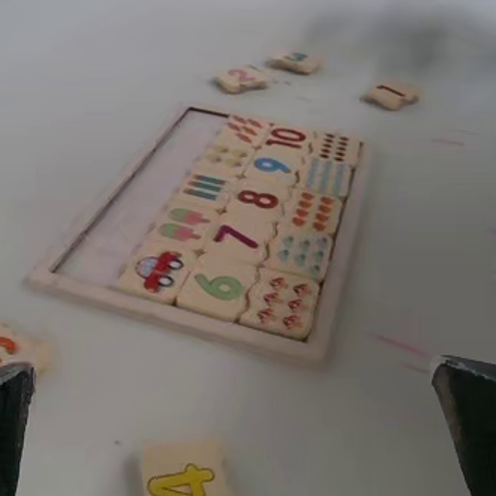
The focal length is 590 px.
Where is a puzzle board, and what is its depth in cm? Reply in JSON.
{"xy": [231, 218], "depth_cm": 29.2}
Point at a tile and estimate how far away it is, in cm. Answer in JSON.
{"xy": [218, 285], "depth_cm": 25.5}
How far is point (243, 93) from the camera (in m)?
0.413
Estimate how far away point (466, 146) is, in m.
0.372
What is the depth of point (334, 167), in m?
0.335
